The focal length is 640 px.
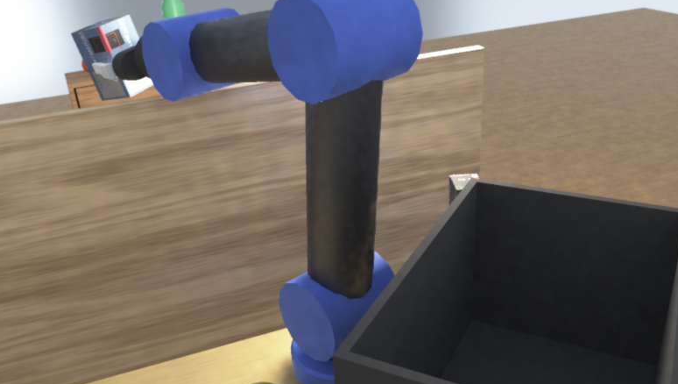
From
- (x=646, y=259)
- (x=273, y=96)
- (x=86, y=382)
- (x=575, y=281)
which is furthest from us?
(x=86, y=382)

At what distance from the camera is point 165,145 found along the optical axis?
3.195 ft

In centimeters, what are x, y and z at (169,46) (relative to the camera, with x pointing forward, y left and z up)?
(81.7, 21.6, 18.4)

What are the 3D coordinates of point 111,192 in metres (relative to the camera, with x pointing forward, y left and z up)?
(0.973, 0.344, -0.001)

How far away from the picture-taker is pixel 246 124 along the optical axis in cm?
100.7

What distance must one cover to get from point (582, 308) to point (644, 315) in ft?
0.234

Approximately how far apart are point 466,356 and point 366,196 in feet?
0.958

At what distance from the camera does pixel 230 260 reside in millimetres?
1091

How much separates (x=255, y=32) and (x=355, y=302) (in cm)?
33.0

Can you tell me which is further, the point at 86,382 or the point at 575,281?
the point at 86,382

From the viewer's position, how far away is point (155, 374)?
0.855 meters

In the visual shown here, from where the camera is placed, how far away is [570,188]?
279.8cm

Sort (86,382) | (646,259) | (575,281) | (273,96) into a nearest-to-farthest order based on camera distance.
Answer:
(646,259) < (575,281) < (273,96) < (86,382)

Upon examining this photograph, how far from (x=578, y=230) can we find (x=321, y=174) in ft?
1.092

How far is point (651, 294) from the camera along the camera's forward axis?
772mm

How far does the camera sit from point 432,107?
1.114m

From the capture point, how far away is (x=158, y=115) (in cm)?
95.3

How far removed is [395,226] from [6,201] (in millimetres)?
641

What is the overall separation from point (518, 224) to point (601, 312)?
15.2 centimetres

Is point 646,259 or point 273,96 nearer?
point 646,259

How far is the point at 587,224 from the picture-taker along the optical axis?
77.4cm

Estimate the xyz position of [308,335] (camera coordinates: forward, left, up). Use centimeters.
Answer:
(78.4, 3.7, -17.5)

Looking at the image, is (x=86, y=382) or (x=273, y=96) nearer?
(x=273, y=96)
